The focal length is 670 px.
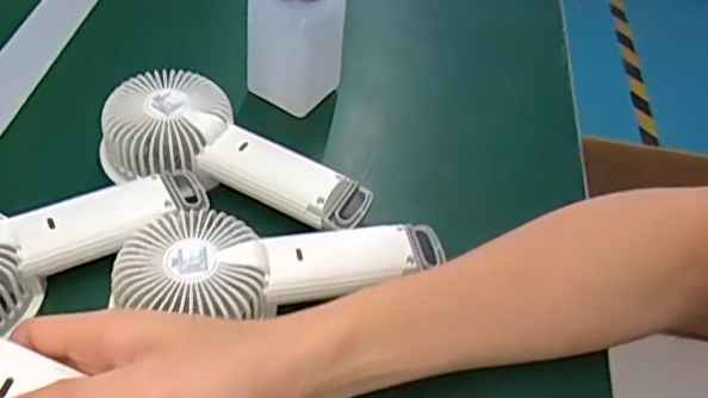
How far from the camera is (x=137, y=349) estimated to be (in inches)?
10.98

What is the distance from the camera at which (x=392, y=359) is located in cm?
31.8

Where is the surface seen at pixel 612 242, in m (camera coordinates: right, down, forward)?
(0.132, 0.022, 0.344)

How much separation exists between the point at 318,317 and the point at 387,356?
38 millimetres

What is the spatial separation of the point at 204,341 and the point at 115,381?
0.128ft

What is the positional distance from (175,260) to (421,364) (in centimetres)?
13.4

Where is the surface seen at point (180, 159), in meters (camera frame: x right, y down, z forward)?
(-0.106, -0.024, 0.412)

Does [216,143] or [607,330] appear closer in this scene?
[607,330]

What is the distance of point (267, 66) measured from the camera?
0.467 meters

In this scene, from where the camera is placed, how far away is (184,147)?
413mm

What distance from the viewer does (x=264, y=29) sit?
0.446m

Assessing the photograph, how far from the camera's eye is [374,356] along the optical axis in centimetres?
31.3

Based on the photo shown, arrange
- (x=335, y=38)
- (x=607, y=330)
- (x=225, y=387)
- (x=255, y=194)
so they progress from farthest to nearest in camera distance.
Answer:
(x=335, y=38) → (x=255, y=194) → (x=607, y=330) → (x=225, y=387)

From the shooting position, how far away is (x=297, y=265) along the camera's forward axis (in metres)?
0.359

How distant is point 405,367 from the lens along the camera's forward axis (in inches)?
12.74

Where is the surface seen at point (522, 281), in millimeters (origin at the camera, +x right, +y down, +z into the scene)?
(86, 42, 342)

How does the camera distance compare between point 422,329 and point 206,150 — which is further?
point 206,150

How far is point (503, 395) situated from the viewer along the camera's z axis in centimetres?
35.2

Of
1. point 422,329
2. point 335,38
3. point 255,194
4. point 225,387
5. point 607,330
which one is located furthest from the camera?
point 335,38

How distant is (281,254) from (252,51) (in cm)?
17.0

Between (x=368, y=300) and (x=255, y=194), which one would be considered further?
(x=255, y=194)

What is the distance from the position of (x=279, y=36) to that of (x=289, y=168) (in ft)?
0.312
